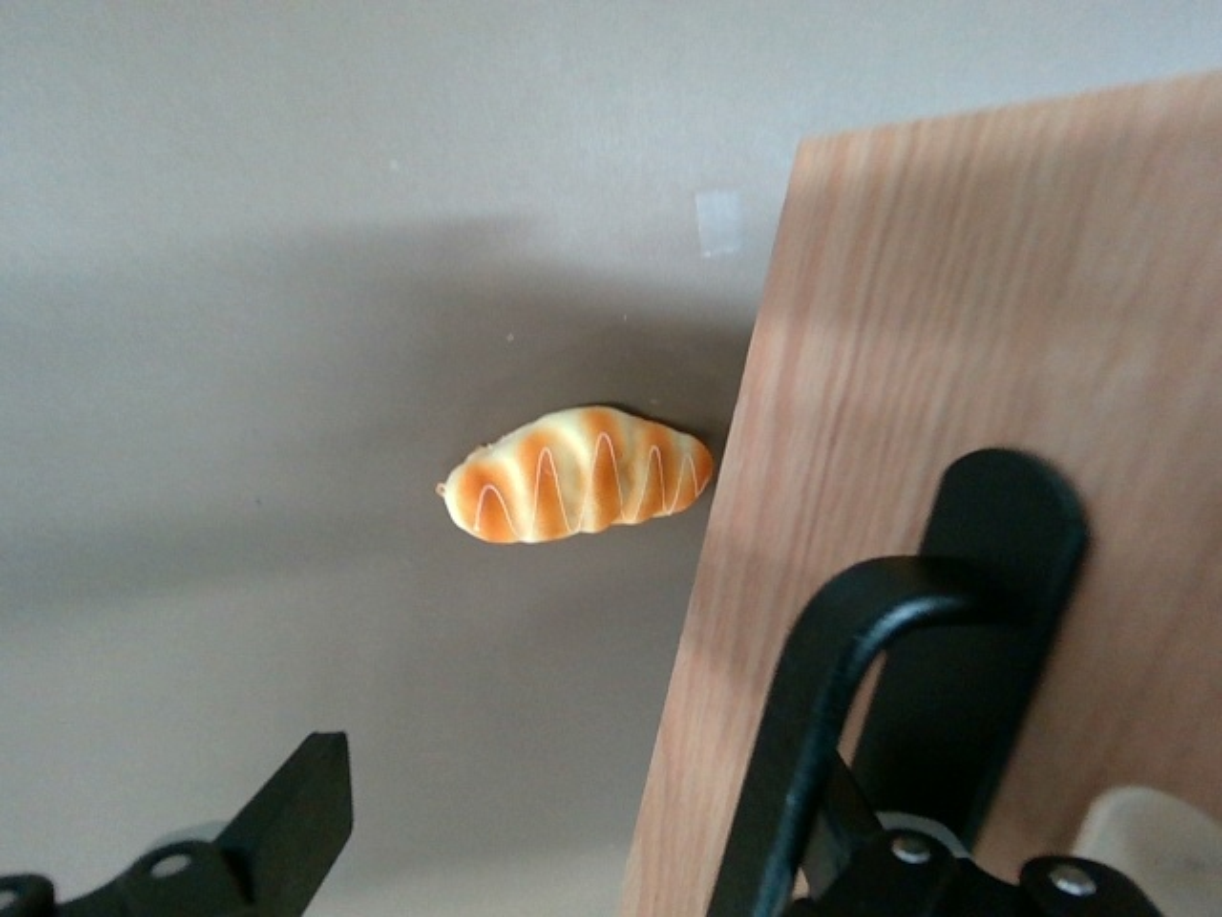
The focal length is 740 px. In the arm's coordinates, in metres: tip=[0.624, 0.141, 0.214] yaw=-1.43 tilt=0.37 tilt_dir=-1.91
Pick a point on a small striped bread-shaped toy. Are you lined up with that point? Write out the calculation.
Small striped bread-shaped toy: pixel (575, 480)
Spot straight below the gripper: (443, 440)
Error right in the image ≈ 0.054 m
Error up in the image ≈ -0.015 m
Image right, in the arm's axes = (cos(yaw), sin(yaw)) = (cos(-1.43), sin(-1.43)) = (0.140, -0.990)
Image up, in the arm's axes = (-sin(yaw), cos(yaw)) = (0.990, 0.140)
Move = error right × image right + error up × image up = 0.054 × (0.140, -0.990) + (-0.015) × (0.990, 0.140) = (-0.007, -0.056) m
Target = tip + move = (0.624, 0.141) + (-0.007, -0.056) = (0.617, 0.085) m
Distance to move = √((-0.007)² + (-0.056)²) = 0.056 m
Lined up (within 0.02 m)? 0.056 ≥ 0.02, so no
